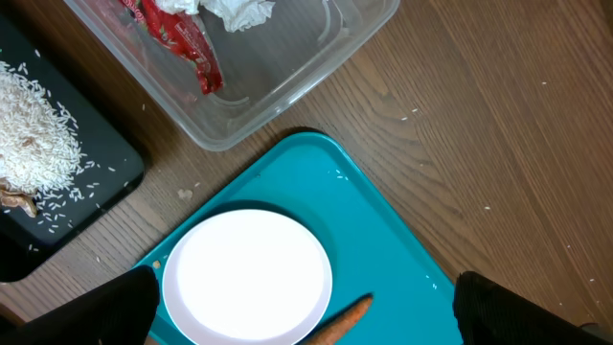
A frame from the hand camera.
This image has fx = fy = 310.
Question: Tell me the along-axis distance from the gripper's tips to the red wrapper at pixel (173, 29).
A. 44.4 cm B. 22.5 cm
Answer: B

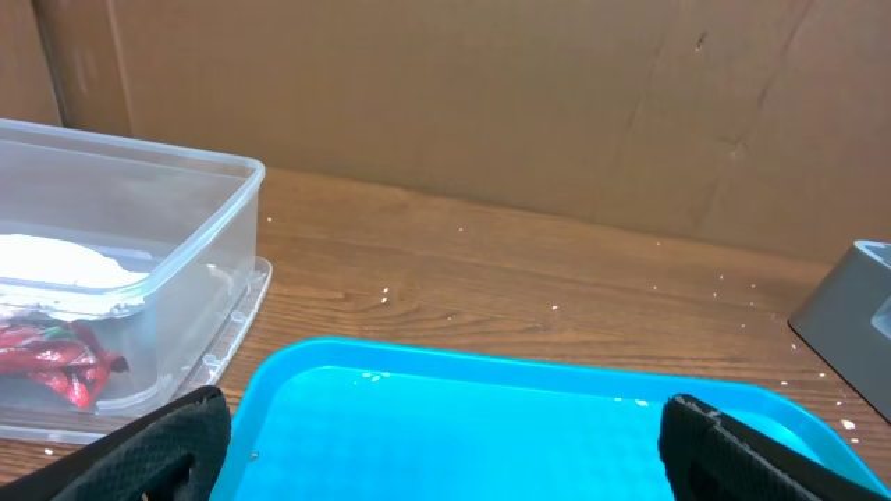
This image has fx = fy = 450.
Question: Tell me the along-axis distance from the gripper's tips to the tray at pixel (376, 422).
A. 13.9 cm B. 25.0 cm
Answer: A

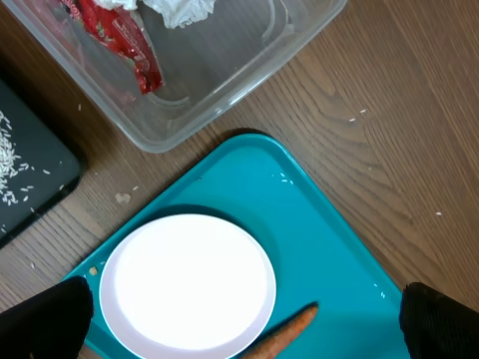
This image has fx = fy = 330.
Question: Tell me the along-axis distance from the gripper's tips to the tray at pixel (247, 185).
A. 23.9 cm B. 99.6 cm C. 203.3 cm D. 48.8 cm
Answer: A

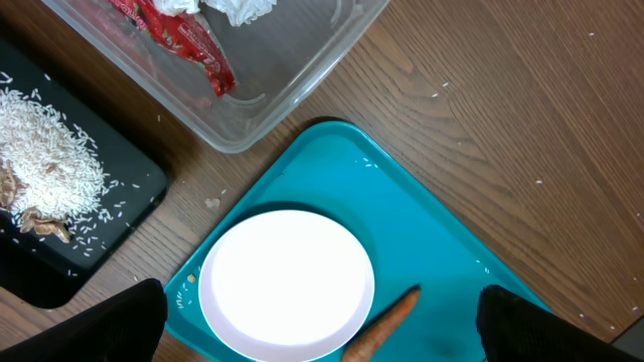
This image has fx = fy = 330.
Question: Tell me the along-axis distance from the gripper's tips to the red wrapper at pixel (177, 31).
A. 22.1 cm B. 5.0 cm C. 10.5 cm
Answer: A

